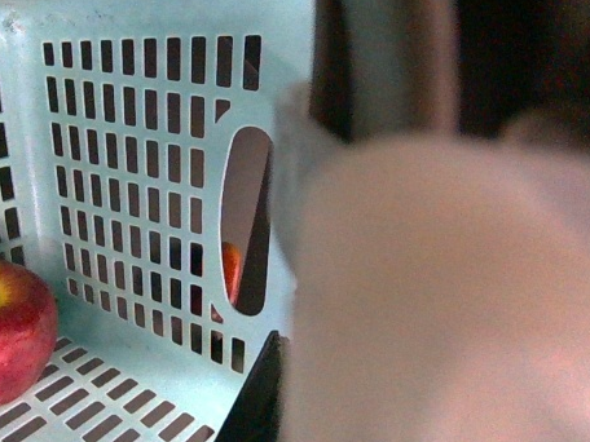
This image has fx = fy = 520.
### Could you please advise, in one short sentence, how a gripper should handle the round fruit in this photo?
Grip it gently around its sides so that it doesn't bruise.

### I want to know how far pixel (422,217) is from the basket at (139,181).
Around 19.9cm

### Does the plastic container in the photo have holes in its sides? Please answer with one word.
Yes

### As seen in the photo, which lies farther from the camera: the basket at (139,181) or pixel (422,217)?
The basket at (139,181)

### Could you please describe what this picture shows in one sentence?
The picture shows the slotted side of a pale blue-green plastic basket with a red and yellow apple at the left, a reddish object partly visible through the openings, and a blurry pale shape close to the camera on the right.

